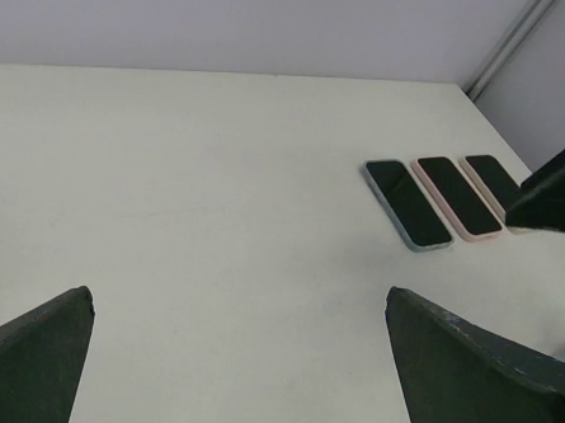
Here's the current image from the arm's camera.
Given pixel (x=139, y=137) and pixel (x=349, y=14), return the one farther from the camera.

pixel (x=349, y=14)

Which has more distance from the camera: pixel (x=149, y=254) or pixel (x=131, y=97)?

pixel (x=131, y=97)

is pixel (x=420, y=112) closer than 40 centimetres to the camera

no

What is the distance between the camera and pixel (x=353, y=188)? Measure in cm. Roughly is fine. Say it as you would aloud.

sixty-eight centimetres

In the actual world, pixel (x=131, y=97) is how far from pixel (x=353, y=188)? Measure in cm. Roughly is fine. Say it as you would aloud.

thirty-one centimetres

